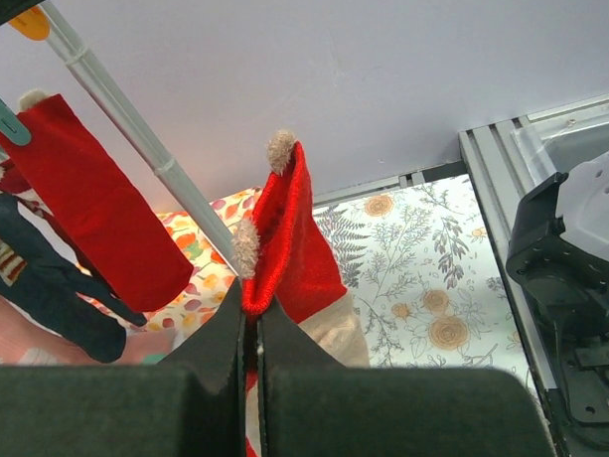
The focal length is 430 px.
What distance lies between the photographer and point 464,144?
2.127 ft

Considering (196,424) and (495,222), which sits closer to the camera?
(196,424)

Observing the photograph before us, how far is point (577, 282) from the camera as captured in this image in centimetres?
34.0

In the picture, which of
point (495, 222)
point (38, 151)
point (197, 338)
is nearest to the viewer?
point (197, 338)

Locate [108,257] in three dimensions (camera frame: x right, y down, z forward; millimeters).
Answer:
(-183, 27, 381)

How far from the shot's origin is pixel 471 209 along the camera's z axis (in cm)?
56.7

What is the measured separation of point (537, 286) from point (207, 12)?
48.8cm

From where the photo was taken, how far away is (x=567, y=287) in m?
0.337

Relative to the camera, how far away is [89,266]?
430mm

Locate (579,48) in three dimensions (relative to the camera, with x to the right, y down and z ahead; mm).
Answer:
(344, -227, 574)

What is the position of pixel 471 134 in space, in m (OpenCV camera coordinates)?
(0.246, -0.140, 0.663)

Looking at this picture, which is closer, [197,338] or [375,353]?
[197,338]

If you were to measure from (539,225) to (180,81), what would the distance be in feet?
1.631

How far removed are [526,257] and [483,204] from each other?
0.227 metres

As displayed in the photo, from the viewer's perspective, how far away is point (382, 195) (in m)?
0.638

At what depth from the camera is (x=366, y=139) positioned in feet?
2.228

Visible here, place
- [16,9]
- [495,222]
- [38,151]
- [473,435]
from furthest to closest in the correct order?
[495,222] > [38,151] > [16,9] > [473,435]

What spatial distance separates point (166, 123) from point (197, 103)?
6.6cm

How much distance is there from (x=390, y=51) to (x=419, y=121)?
0.121 metres

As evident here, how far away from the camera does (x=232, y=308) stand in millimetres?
112

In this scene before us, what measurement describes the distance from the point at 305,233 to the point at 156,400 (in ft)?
0.404

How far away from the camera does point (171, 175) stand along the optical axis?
0.381m

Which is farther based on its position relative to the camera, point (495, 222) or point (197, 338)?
point (495, 222)
